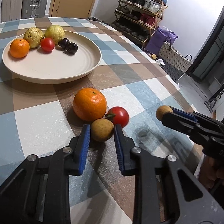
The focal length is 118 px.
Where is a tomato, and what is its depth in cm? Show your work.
Pixel: (119, 114)
Opposite edges: (109, 109), (128, 122)
Size in pixels = √((128 − 109)² + (122 − 109)²) = 23 px
Actual size ≈ 3.4 cm
Depth = focal length × actual size / size in pixels = 118 × 3.4 / 23 = 17.4 cm
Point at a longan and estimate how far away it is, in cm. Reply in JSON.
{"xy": [102, 131], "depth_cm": 13.8}
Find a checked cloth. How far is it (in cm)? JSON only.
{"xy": [9, 114], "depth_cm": 13.6}
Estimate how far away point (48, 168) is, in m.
0.062
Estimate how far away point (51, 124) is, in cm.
15.3
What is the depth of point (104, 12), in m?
2.323
